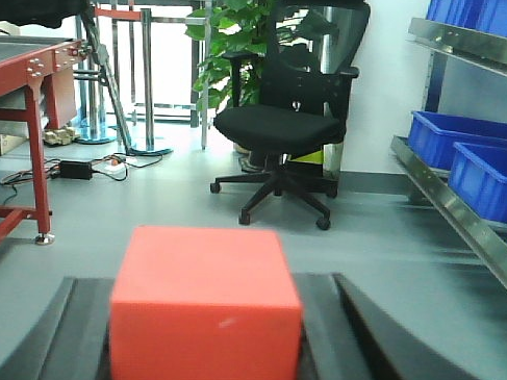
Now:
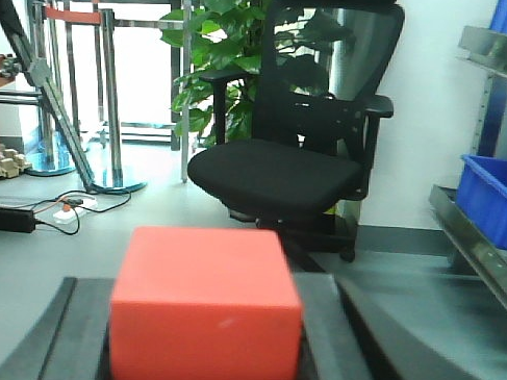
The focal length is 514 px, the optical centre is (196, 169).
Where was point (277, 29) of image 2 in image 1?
[278, 25]
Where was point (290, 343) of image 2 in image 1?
on the gripper
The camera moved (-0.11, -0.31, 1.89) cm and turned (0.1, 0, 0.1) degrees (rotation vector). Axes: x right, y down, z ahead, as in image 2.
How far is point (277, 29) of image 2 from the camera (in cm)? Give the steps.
In image 1: (278, 25)
Lens distortion: small
Without the rotation = (278, 25) rotated by (-0.1, 0, -0.1) degrees = (278, 26)
Parallax in y = 26 - 29 = -3 px, too small to triangulate
Depth by eye ≈ 192.7 cm
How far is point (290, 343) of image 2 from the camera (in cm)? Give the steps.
In image 1: it moves with the camera, so can't triangulate
Depth by eye ≈ 8.2 cm
